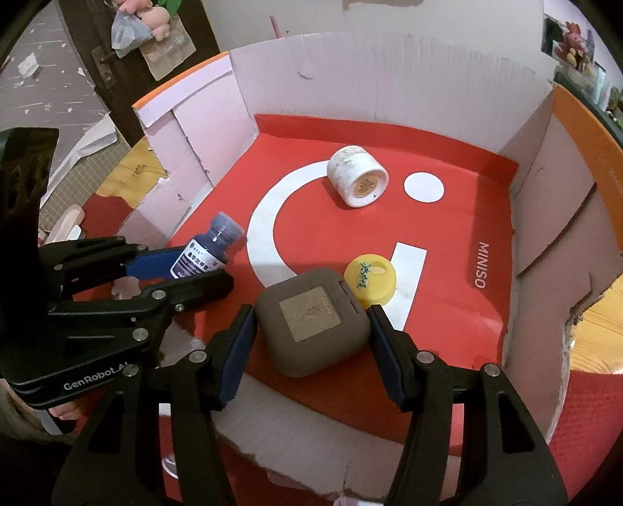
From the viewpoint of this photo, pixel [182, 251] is 13.1 cm away.
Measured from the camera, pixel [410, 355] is 7.5 cm away.
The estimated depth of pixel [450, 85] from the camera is 11.8 cm.
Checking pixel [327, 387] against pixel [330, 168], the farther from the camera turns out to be pixel [330, 168].
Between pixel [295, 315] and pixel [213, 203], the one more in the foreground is pixel [295, 315].
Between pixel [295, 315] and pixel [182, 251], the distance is 8.0 cm.
